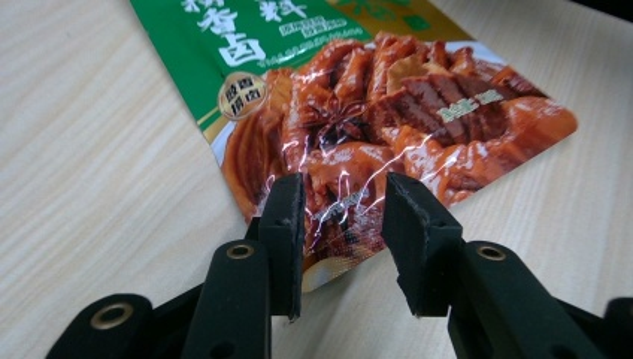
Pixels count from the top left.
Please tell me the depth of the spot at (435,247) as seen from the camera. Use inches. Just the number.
2.8

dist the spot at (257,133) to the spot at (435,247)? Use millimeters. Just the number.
96

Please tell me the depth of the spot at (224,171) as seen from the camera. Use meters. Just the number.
0.140

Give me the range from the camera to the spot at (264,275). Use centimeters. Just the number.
6.1

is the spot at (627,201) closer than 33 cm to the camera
yes

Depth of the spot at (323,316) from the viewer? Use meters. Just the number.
0.116

